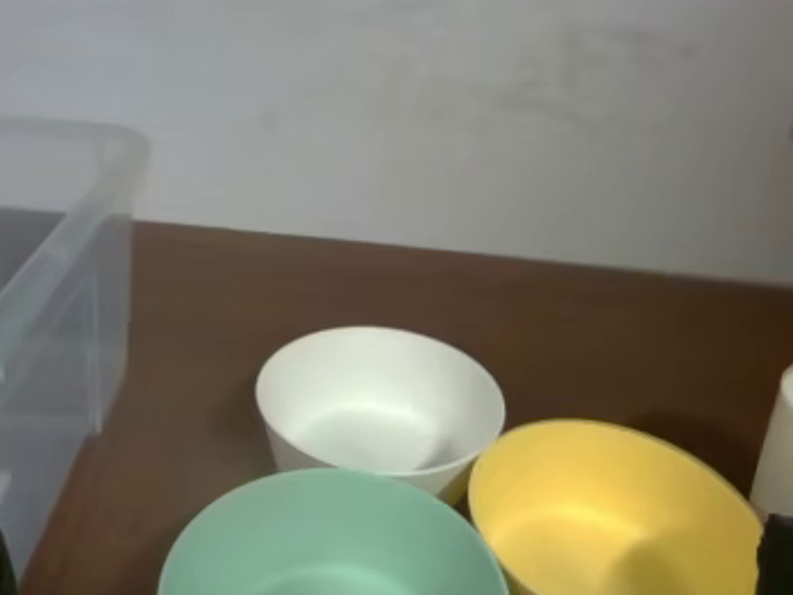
Input: Work out how far the container at x=332, y=589 is from the camera's viewpoint. Report lengths in centimeters. Tell me briefly.
Output: It's roughly 30.1 centimeters from the lens.
Input: Work out how far the bowl at x=382, y=405 is from the camera's viewpoint. Report lengths in centimeters. Tell me briefly.
Output: It's roughly 41.2 centimeters from the lens.
Input: how far left or right do the fingers have to go to be in line with the container at x=332, y=589
Report lengths in centimeters. Tell me briefly.
Output: Should be 1.5 centimeters left.
Input: How far does the bowl at x=382, y=405 sit to either side of the jaws (centimeters)? Tell me briefly.
Output: 0.6 centimeters right to line up with the bowl at x=382, y=405.
Input: Robot, how far up or down in your own frame do you need to shift to line up with the container at x=332, y=589 (centimeters)? Tell me briefly.
Output: The container at x=332, y=589 is 16.5 centimeters down.
